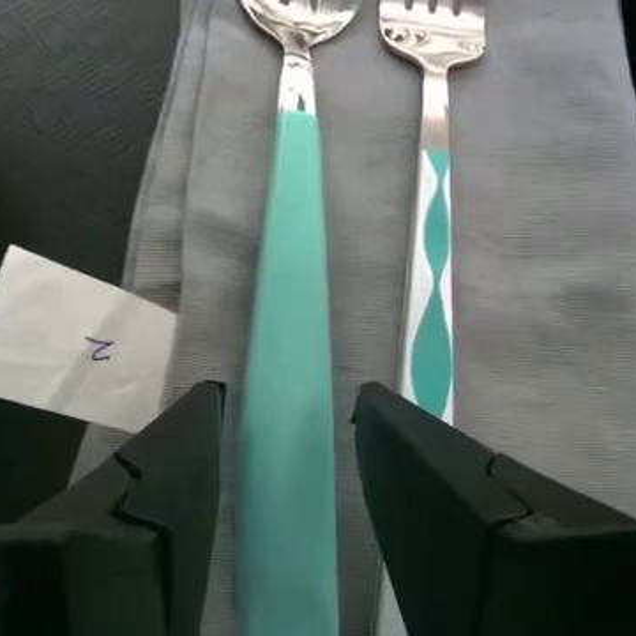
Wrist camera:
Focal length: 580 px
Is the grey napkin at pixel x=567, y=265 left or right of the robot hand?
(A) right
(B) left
A
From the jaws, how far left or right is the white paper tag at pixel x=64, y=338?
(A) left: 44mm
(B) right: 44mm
A
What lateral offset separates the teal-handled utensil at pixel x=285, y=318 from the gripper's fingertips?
left: 2mm
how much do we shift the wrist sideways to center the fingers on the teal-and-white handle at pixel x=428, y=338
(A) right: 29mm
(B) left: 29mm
A
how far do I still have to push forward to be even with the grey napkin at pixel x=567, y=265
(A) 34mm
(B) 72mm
A
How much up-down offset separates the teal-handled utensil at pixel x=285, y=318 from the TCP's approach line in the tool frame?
up: 13mm
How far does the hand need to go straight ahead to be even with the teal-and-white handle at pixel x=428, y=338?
19mm
